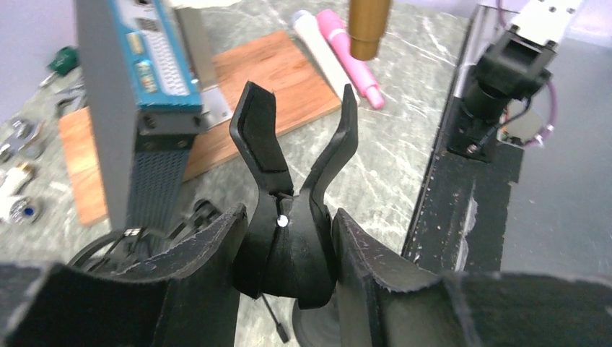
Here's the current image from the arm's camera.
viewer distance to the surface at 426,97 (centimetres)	55
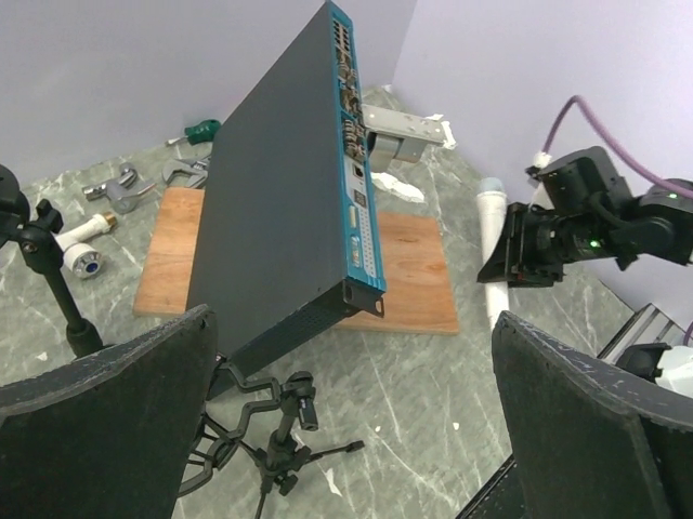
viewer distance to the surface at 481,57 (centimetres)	86
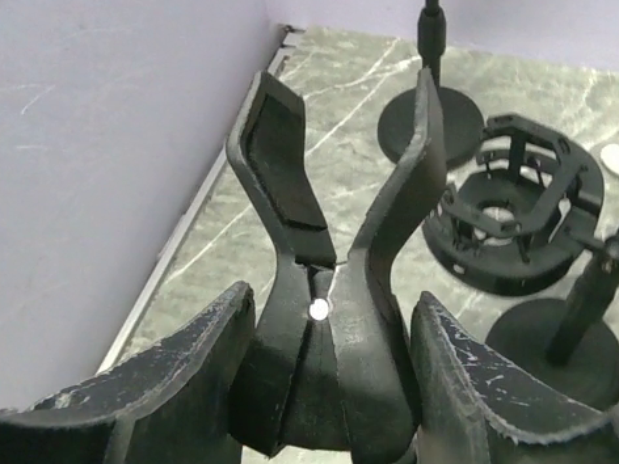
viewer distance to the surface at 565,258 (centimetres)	28
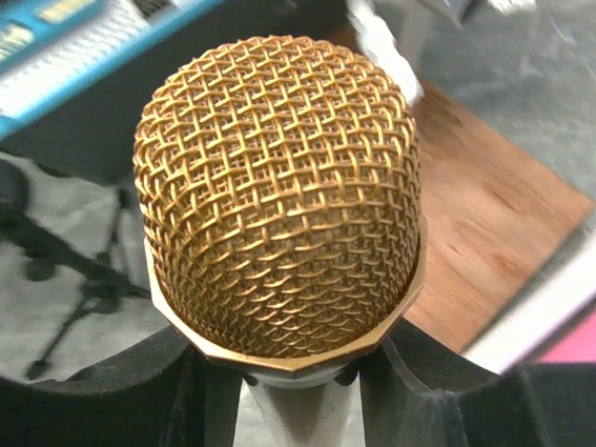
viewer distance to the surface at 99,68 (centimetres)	22
